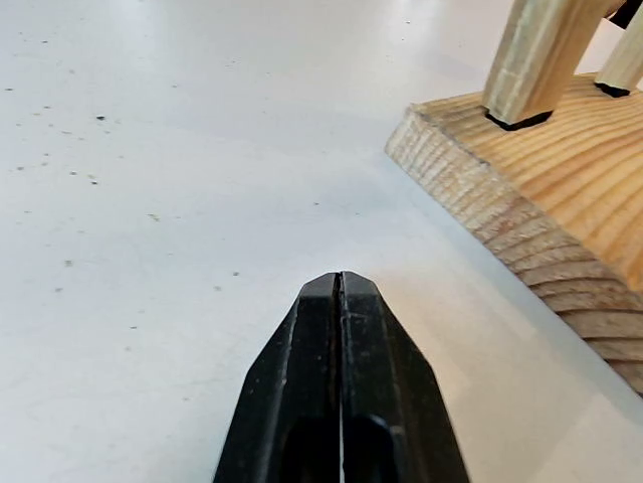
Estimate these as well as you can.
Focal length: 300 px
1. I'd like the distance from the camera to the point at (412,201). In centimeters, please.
14 centimeters
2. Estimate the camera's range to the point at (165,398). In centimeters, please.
8 centimeters
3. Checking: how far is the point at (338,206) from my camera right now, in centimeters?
13 centimeters
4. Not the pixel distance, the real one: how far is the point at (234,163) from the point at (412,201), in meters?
0.08 meters
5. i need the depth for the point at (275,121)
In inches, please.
6 inches
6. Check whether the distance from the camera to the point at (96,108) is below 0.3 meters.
yes
